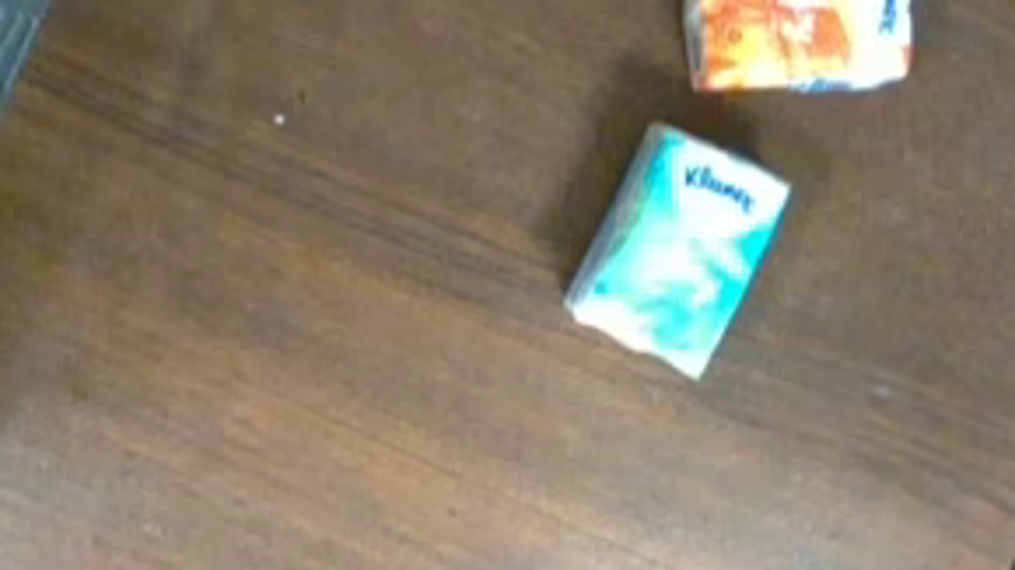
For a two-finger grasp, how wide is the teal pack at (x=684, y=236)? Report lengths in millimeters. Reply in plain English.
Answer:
A gripper closing on the teal pack at (x=684, y=236) needs an opening of about 54 millimeters.
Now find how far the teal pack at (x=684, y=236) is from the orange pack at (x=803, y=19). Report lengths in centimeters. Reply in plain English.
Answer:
Taking depth into account, the orange pack at (x=803, y=19) and the teal pack at (x=684, y=236) are 8.7 centimeters apart.
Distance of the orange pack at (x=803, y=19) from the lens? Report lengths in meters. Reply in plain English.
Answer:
The orange pack at (x=803, y=19) appears at a camera distance of 0.395 meters.
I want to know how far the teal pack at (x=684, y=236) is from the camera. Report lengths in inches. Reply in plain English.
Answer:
Along the camera's viewing axis, the teal pack at (x=684, y=236) is 15.4 inches out.
